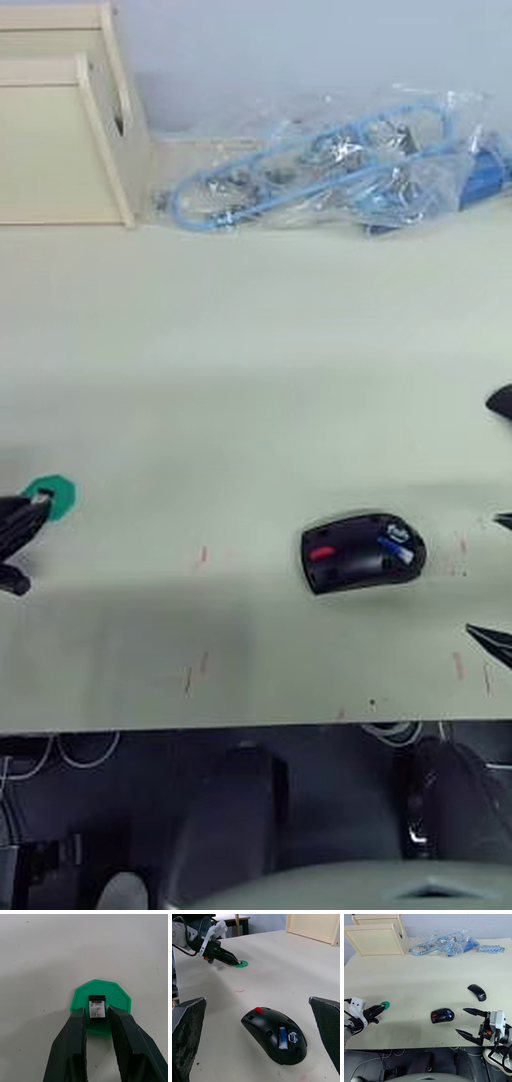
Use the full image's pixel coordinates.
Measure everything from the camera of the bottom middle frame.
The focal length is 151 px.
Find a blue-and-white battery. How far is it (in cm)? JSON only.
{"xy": [282, 1037], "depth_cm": 19.5}
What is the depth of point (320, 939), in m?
0.68
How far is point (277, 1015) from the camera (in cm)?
22.6
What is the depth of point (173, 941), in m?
0.41
